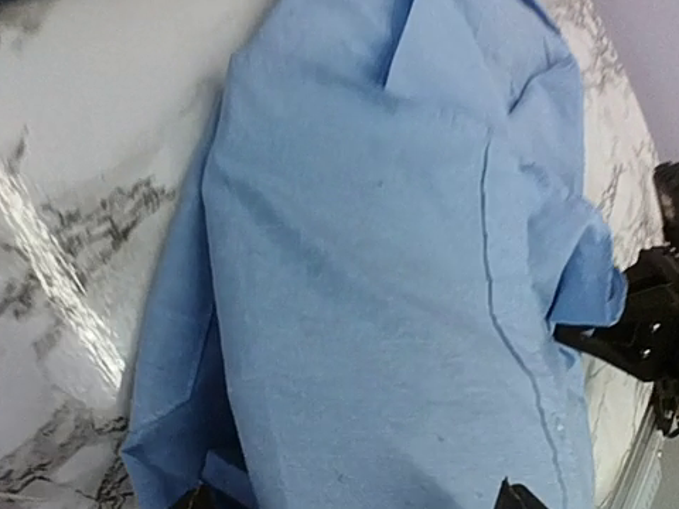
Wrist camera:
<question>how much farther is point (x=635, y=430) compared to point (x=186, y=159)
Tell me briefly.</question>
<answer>208 millimetres behind.</answer>
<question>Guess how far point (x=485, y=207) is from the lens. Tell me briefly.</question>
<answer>Looks like 206 millimetres.</answer>
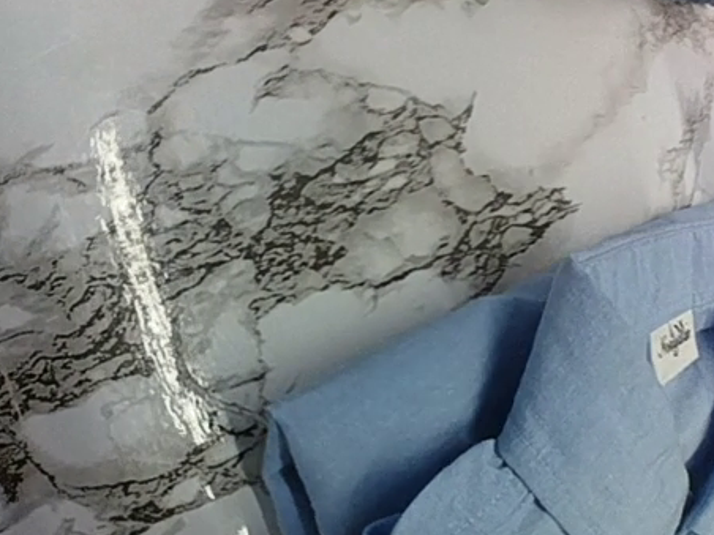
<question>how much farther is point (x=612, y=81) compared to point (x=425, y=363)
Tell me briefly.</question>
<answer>87 millimetres behind.</answer>
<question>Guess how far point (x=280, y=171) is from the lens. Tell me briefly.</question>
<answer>Looks like 129 millimetres.</answer>
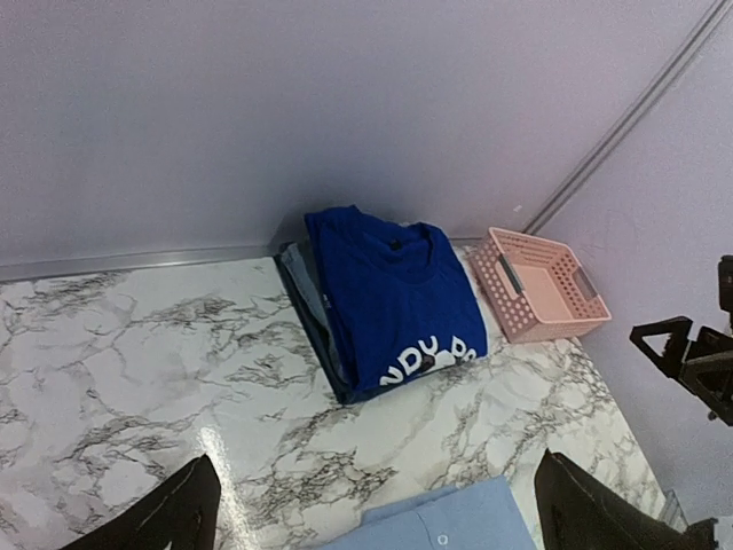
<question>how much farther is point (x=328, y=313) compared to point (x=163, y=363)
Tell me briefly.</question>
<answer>76 millimetres behind.</answer>
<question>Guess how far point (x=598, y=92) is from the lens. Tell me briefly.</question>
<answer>Looks like 552 millimetres.</answer>
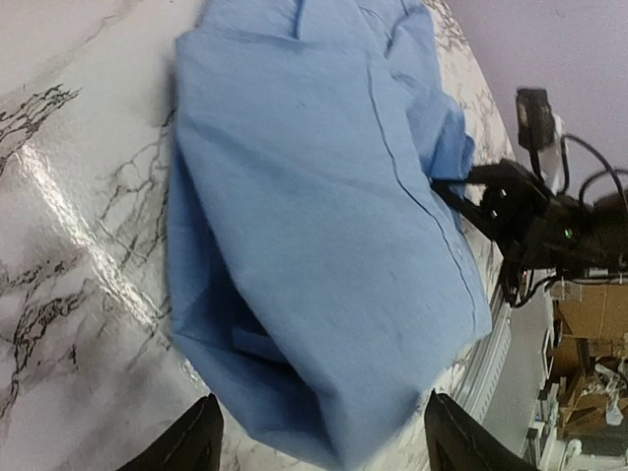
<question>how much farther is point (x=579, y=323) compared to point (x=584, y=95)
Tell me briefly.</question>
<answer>1542 millimetres behind.</answer>
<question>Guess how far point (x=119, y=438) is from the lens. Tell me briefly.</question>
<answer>Looks like 113 millimetres.</answer>
